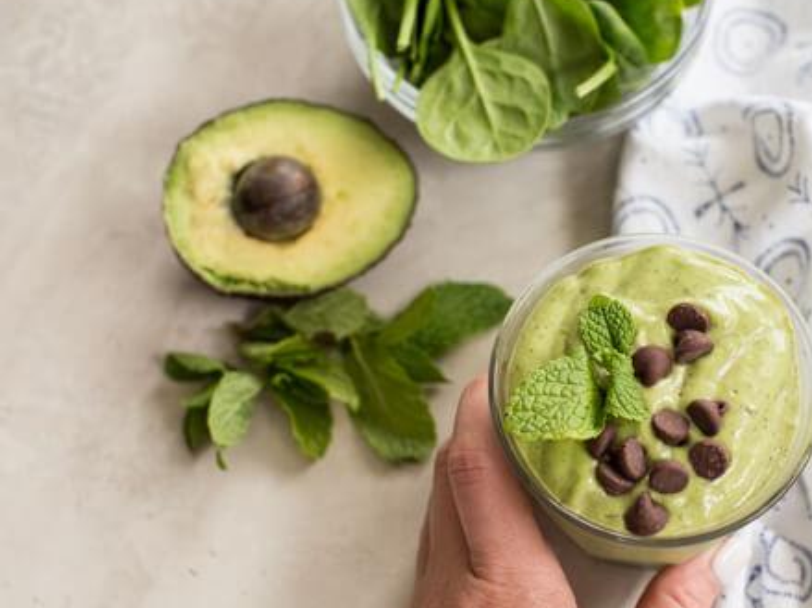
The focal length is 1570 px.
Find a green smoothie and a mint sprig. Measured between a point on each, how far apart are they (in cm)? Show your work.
Green smoothie: pixel (711, 376), depth ≈ 45.4 cm
Mint sprig: pixel (335, 368), depth ≈ 54.8 cm
Gap in the image plane ≈ 12.2 cm
Depth gap = 54.8 - 45.4 = 9.4 cm
Straight-line distance = √(gap in the image plane² + depth gap²) = √(12.2² + 9.4²) = 15.4 cm
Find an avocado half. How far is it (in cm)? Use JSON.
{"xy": [285, 198], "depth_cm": 53.2}
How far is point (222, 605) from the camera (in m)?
0.545
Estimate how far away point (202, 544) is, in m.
0.549
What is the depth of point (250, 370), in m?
0.559
